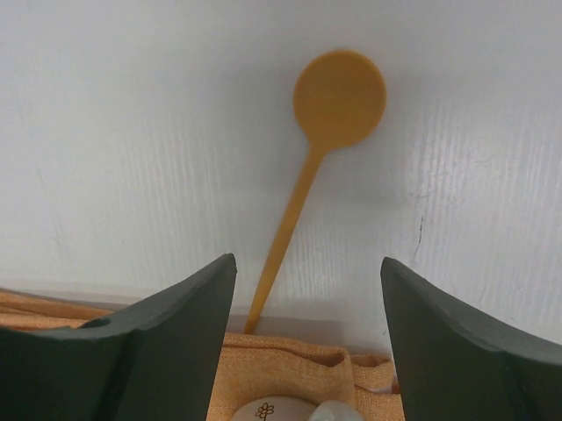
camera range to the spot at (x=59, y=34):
16.7 centimetres.
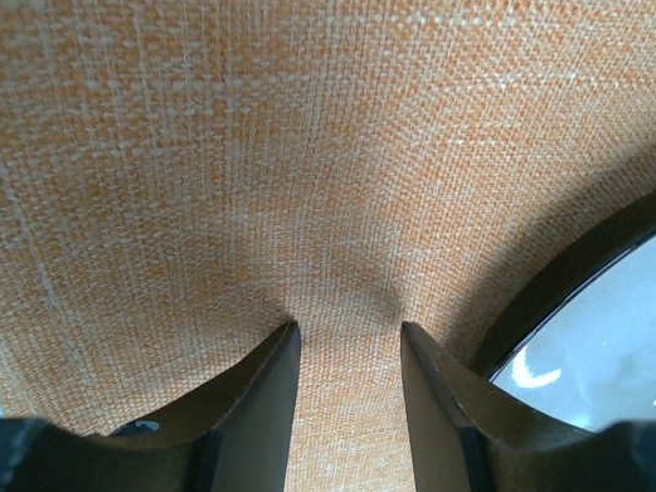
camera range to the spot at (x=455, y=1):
9.1 centimetres.
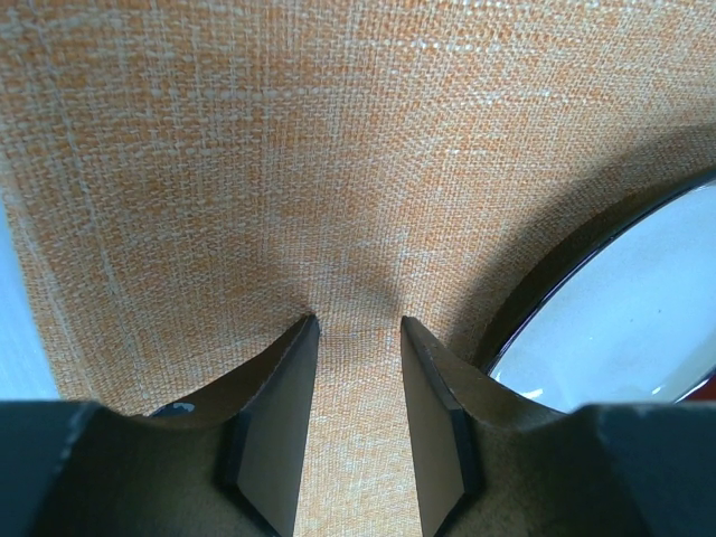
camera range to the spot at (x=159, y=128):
8.7 centimetres.
